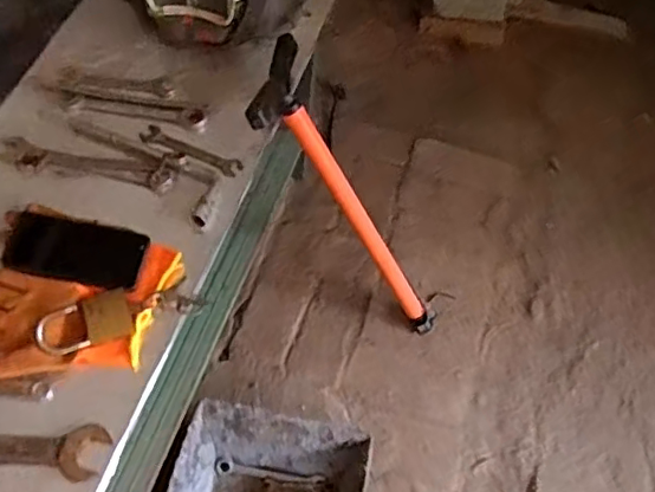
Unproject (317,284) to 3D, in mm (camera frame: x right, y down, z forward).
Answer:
(-21, 81, 1421)

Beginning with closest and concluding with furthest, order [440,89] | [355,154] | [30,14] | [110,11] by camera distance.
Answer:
[110,11], [30,14], [355,154], [440,89]

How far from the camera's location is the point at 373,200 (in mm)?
1571

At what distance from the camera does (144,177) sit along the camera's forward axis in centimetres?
91.0

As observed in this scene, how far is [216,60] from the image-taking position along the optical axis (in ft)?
3.438

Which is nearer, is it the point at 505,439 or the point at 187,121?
the point at 187,121

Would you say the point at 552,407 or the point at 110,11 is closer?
the point at 110,11

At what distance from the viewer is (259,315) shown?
1386mm

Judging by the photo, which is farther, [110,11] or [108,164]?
[110,11]

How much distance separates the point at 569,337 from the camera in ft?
4.395

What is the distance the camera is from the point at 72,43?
104.5cm

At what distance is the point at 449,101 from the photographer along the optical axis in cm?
213.5

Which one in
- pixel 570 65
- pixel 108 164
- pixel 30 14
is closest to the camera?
pixel 108 164

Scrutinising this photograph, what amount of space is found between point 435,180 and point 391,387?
1.726 ft

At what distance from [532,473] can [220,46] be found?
891mm

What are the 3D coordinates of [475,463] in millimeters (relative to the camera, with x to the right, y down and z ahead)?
(268, 392, 1219)

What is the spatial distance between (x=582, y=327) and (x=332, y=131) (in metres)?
0.750

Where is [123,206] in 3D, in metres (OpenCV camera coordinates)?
(-0.271, -0.053, 0.896)

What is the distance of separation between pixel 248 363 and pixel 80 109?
58.6 cm

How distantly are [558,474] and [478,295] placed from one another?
39.7 cm

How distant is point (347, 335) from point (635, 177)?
106.8 cm

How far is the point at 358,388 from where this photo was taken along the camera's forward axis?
1317mm

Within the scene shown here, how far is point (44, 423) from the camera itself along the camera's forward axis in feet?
2.432
